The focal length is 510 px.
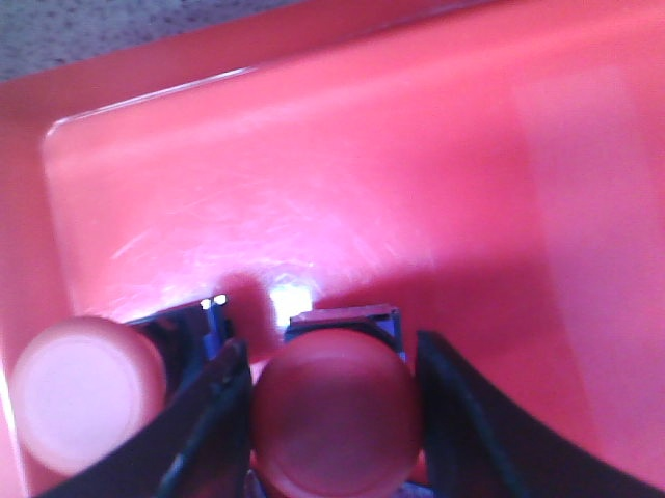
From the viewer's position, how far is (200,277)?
0.650 ft

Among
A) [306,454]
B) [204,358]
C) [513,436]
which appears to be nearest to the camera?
[513,436]

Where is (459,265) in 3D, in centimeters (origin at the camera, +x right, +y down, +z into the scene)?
(4.9, 1.0, 19.1)

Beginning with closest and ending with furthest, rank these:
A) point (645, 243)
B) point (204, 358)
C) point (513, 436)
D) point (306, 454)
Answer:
1. point (513, 436)
2. point (306, 454)
3. point (204, 358)
4. point (645, 243)

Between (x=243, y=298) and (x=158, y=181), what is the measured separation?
0.06 m

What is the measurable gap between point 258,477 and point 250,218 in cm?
9.9

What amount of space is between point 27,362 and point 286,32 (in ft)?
0.43

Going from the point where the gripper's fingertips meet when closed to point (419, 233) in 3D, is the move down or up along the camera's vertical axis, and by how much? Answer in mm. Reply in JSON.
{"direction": "up", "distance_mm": 33}

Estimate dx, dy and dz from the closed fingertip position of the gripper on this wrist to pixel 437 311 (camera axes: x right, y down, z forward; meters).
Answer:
(0.037, -0.004, 0.074)

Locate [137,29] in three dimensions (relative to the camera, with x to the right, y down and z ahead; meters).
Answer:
(-0.054, -0.058, 0.145)

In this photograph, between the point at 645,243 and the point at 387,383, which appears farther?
the point at 645,243

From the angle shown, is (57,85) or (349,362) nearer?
(349,362)

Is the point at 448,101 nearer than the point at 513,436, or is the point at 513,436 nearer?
the point at 513,436

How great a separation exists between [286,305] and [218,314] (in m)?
0.03

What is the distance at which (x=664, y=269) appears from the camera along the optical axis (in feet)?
0.61

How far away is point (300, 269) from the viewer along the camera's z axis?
19.5 centimetres

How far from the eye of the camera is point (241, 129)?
20.1 cm

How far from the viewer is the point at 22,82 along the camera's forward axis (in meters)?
0.17

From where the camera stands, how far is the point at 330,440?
0.10m

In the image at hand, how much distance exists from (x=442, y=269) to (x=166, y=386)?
0.11m

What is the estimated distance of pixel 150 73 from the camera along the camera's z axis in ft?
0.62

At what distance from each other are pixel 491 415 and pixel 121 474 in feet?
0.18

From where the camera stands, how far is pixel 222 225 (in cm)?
19.9

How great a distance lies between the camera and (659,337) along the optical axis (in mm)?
184

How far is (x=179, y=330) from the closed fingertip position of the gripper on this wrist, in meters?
0.06

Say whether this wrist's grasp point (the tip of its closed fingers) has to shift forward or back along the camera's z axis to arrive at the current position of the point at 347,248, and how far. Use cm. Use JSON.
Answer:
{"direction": "forward", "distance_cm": 7.8}

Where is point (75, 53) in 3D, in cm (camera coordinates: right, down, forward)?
(-7.4, -5.4, 15.1)
